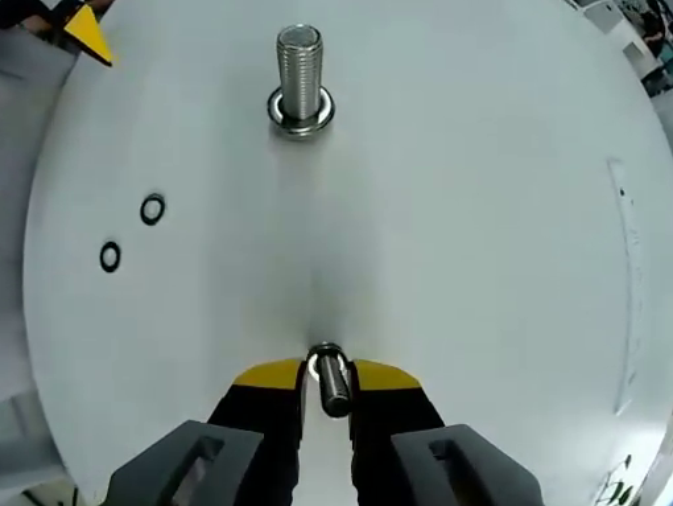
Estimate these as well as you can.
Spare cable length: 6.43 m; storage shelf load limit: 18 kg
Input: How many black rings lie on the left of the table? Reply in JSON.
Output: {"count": 2}
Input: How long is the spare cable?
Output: 6.43 m
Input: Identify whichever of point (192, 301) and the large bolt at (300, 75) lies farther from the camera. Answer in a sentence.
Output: Point (192, 301) is the farther one.
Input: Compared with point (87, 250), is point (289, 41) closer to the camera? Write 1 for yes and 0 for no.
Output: 1
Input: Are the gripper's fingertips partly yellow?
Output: Yes, the gripper's fingertips are partly yellow.
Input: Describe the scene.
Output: A gripper with black and yellow fingers reaches over a pale tabletop, with a small metal part between its fingertips. A threaded metal post with a ring around its base stands farther away, and small dark rings lie to the left.
